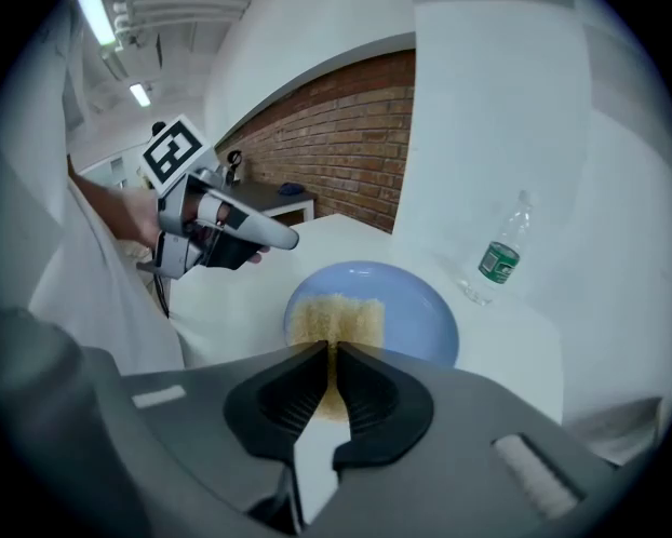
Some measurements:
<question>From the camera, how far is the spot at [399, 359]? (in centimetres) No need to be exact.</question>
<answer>8</answer>
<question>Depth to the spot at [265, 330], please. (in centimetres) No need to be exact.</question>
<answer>24</answer>
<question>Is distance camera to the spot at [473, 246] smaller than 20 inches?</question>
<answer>Yep</answer>
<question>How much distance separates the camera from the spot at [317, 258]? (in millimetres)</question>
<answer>395</answer>
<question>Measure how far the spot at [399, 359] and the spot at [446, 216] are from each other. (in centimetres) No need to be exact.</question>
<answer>42</answer>
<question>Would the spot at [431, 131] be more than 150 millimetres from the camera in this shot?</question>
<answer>Yep</answer>
